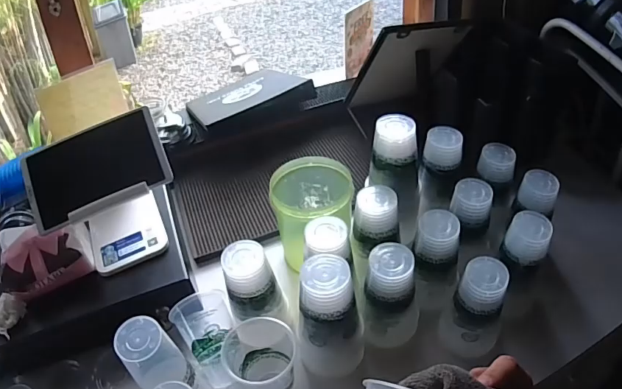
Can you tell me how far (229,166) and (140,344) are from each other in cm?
55.8

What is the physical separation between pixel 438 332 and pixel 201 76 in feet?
12.161

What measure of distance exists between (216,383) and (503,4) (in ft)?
3.085

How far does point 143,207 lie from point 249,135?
0.330 meters

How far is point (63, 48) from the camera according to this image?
2.496 feet

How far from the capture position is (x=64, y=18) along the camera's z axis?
0.734 meters

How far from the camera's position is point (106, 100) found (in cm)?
72.5

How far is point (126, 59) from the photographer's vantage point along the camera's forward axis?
4.340 m

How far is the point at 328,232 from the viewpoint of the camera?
58.8 centimetres

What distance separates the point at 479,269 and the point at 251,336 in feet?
1.048

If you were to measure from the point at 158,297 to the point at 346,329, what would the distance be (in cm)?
27.7

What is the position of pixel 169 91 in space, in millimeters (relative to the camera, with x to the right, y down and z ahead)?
(-1237, -909, 3780)

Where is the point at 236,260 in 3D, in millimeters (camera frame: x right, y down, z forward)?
(-94, 83, 563)

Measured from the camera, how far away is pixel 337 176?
748 millimetres

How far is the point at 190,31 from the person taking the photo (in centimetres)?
472.3

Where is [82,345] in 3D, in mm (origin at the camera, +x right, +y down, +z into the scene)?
(-352, 221, 599)

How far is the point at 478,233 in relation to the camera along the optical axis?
2.198ft

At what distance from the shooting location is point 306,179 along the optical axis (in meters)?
0.728
